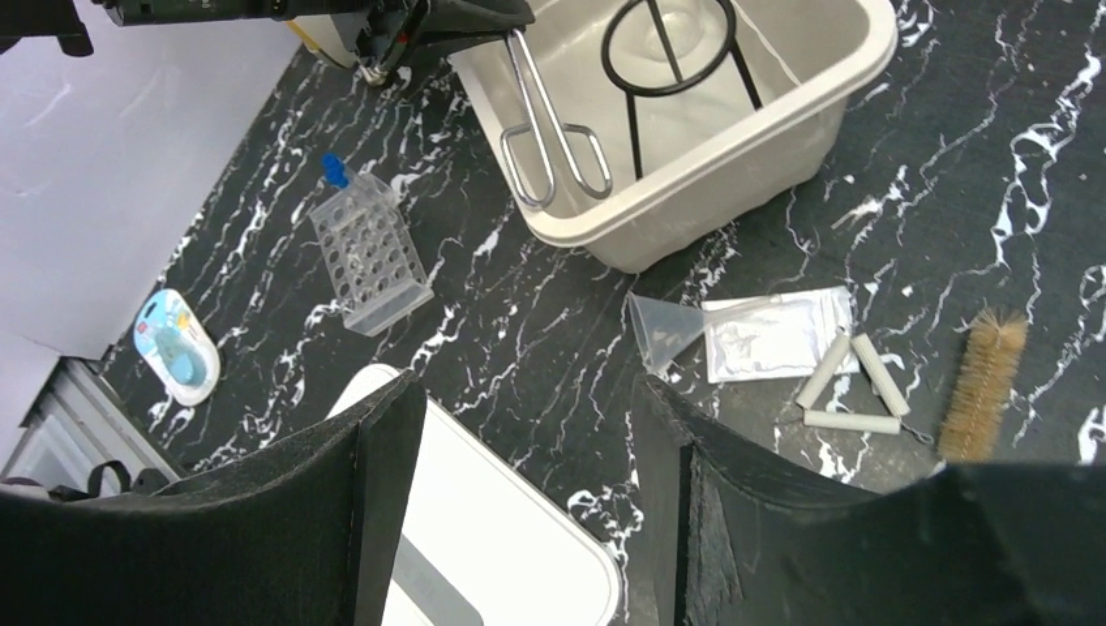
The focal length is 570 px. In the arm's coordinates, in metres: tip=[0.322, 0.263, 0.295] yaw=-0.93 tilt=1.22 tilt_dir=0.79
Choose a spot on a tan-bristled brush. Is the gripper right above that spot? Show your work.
Tan-bristled brush: at (997, 339)
Going straight down, the gripper lands at: (690, 458)
Error right in the picture ≈ 0.187 m
Error up in the picture ≈ 0.058 m
Picture right, in the arm's axes = (cos(yaw), sin(yaw)) = (cos(-0.93), sin(-0.93)) = (0.598, -0.802)
Picture up, in the arm's axes = (-sin(yaw), cos(yaw)) = (0.802, 0.598)
Move = error right × picture right + error up × picture up = 0.187 × (0.598, -0.802) + 0.058 × (0.802, 0.598) = (0.158, -0.115) m
Target = tip + move = (0.322, 0.263) + (0.158, -0.115) = (0.480, 0.148) m
Length of the move = √(0.158² + (-0.115)²) = 0.195 m
Lined up (within 0.02 m)? 0.195 ≥ 0.02, so no
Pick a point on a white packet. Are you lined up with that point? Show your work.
White packet: at (766, 346)
Going straight down, the gripper lands at: (690, 458)
Error right in the picture ≈ 0.059 m
Error up in the picture ≈ 0.073 m
Picture right, in the arm's axes = (cos(yaw), sin(yaw)) = (cos(-0.93), sin(-0.93)) = (0.598, -0.802)
Picture up, in the arm's axes = (-sin(yaw), cos(yaw)) = (0.802, 0.598)
Move = error right × picture right + error up × picture up = 0.059 × (0.598, -0.802) + 0.073 × (0.802, 0.598) = (0.094, -0.004) m
Target = tip + move = (0.322, 0.263) + (0.094, -0.004) = (0.416, 0.259) m
Length of the move = √(0.094² + (-0.004)²) = 0.094 m
Lined up (within 0.02 m)? 0.094 ≥ 0.02, so no
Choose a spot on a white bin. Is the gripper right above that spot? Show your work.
White bin: at (815, 42)
Going straight down, the gripper lands at: (690, 458)
Error right in the picture ≈ 0.111 m
Error up in the picture ≈ 0.231 m
Picture right, in the arm's axes = (cos(yaw), sin(yaw)) = (cos(-0.93), sin(-0.93)) = (0.598, -0.802)
Picture up, in the arm's axes = (-sin(yaw), cos(yaw)) = (0.802, 0.598)
Move = error right × picture right + error up × picture up = 0.111 × (0.598, -0.802) + 0.231 × (0.802, 0.598) = (0.252, 0.049) m
Target = tip + move = (0.322, 0.263) + (0.252, 0.049) = (0.574, 0.312) m
Length of the move = √(0.252² + 0.049²) = 0.257 m
Lined up (within 0.02 m)? 0.257 ≥ 0.02, so no
